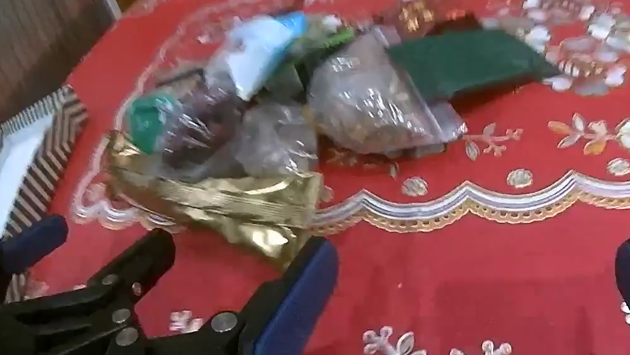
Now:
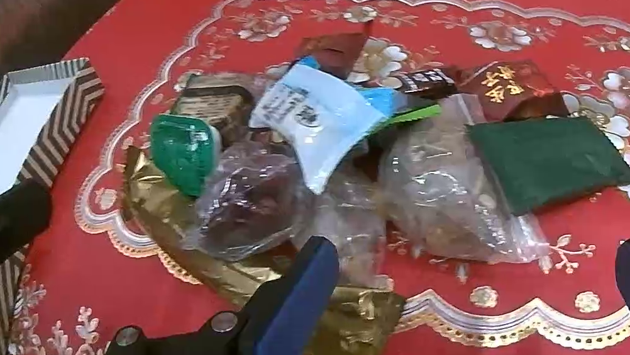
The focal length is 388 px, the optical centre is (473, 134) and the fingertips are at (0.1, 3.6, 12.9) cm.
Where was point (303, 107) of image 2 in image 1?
[236, 43]
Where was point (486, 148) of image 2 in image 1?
[399, 57]
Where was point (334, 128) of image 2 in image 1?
[259, 49]
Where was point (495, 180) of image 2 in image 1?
[407, 79]
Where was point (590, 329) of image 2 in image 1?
[525, 203]
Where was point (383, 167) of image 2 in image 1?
[312, 89]
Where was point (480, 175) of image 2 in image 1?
[394, 76]
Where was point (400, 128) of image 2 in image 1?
[323, 56]
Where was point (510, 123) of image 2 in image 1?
[423, 39]
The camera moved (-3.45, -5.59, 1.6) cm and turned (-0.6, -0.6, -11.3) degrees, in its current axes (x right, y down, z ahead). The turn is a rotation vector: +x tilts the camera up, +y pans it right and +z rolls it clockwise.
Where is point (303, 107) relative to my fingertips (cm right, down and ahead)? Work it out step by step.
Match in image 1: (236, 43)
Lens distortion: too large to triangulate
Depth by eye ≈ 14.5 cm
Right of the camera ≈ -6.8 cm
Down from the camera ≈ -1.1 cm
Offset = (right, down, depth) - fingertips = (-6.8, -1.1, 14.5) - (0.1, 3.6, 12.9) = (-6.9, -4.7, 1.6) cm
If I closed now, would that point be between the fingertips? no
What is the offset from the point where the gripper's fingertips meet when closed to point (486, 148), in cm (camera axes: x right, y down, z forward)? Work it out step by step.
Match in image 1: (399, 57)
Lens distortion: small
Without the rotation = (399, 57) rotated by (0.6, 0.6, 11.3) degrees = (420, 40)
Parallax in y = 40 - 148 = -108 px
Pixels from centre = 40 - 134 = -94 px
Depth = (focal length * move down - pixels from centre * move ahead) / parallax = (388 * (-5.59) - (-94) * 1.6) / (-108) = (-2168.92 - (-150.4)) / (-108) = -2018.52 / (-108) = 18.7 cm
Right of the camera = (x - centre x) * depth / focal length = (486 - 473) * 18.7 / 388 = 0.6 cm
Down from the camera = (y - centre y) * depth / focal length = (148 - 134) * 18.7 / 388 = 0.7 cm
Offset = (right, down, depth) - fingertips = (0.6, 0.7, 18.7) - (0.1, 3.6, 12.9) = (0.5, -2.9, 5.8) cm
If I closed now, would that point be between the fingertips? no
